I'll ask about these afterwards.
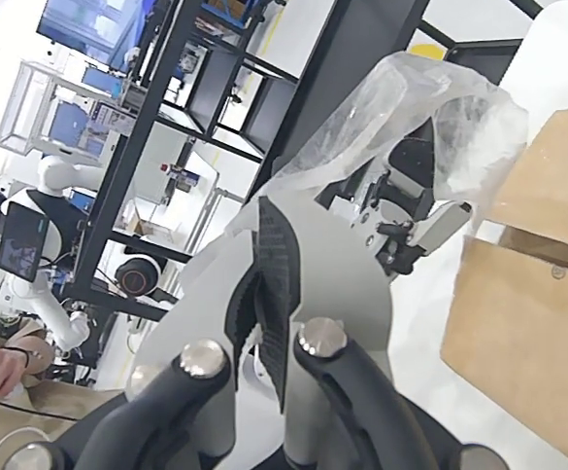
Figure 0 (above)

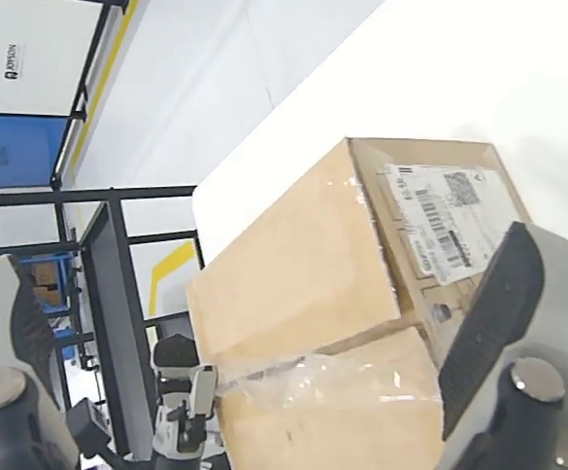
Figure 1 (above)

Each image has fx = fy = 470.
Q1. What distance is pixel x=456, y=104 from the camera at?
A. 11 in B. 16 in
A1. B. 16 in

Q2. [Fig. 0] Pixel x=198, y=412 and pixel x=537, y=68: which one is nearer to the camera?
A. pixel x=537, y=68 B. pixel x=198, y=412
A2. B. pixel x=198, y=412

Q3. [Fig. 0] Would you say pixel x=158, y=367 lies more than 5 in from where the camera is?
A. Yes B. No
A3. B. No

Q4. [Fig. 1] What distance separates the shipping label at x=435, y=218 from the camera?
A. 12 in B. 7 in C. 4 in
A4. A. 12 in

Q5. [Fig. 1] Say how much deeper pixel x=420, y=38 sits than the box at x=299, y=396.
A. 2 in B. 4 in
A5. A. 2 in

